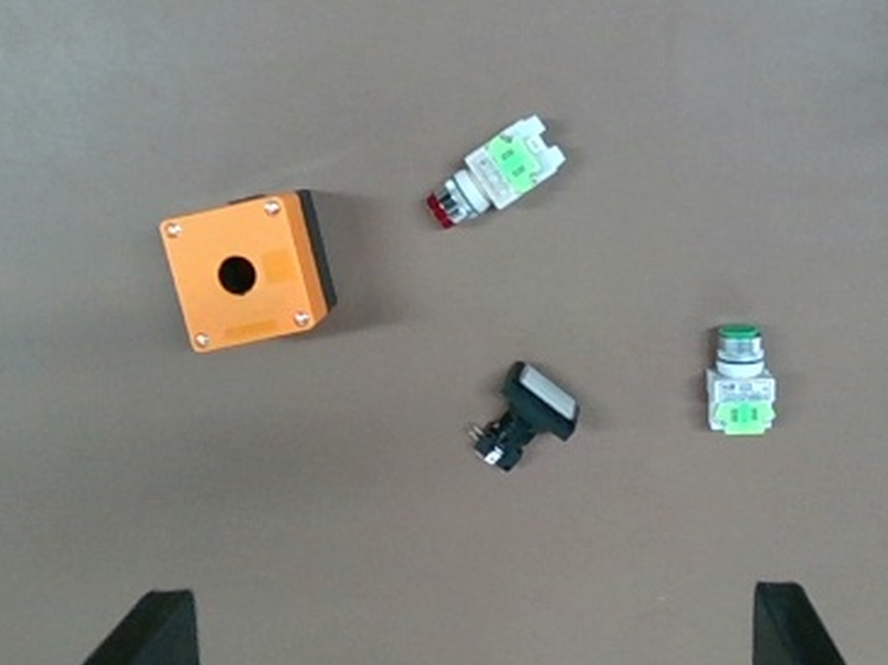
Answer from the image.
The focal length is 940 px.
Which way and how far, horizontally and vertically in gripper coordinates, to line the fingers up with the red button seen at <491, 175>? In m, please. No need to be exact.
To center the red button seen at <491, 175> on the tool axis, the gripper moves 0.02 meters to the left and 0.07 meters up.
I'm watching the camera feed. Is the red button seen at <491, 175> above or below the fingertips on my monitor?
The red button seen at <491, 175> appears above the fingertips in the picture.
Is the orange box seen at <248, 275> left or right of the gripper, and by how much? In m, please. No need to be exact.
The arm's lateral step to align the jaws with the orange box seen at <248, 275> is 0.16 meters to the left.
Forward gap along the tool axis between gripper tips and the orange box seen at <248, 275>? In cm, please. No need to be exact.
The along-axis distance from the fingertips to the orange box seen at <248, 275> works out to 37 centimeters.
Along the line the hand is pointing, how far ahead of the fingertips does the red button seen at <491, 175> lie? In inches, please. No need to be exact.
Measured along the approach axis, the fingertips are short of the red button seen at <491, 175> by 16 inches.
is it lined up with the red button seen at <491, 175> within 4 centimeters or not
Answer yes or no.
No
